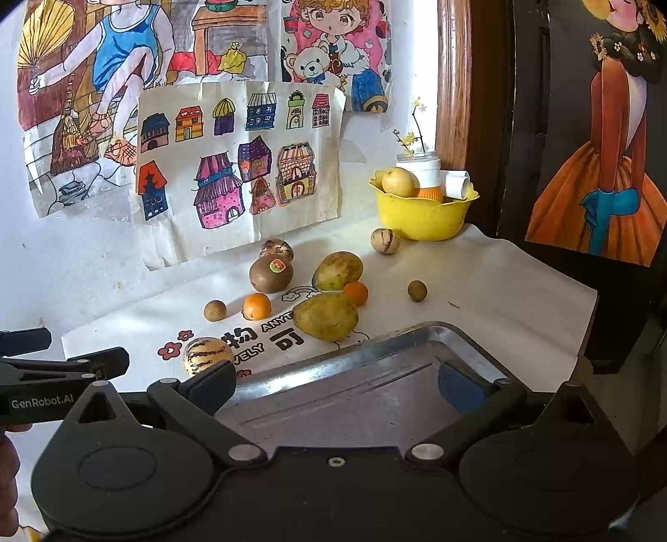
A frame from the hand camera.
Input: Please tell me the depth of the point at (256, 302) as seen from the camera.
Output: 14.9 inches.
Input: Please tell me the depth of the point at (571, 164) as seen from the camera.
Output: 25.6 inches.
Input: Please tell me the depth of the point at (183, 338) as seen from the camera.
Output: 13.9 inches.
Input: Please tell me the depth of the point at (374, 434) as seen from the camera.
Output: 9.7 inches.
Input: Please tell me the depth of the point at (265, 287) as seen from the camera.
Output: 16.3 inches.
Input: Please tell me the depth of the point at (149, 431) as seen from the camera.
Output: 2.1 inches.
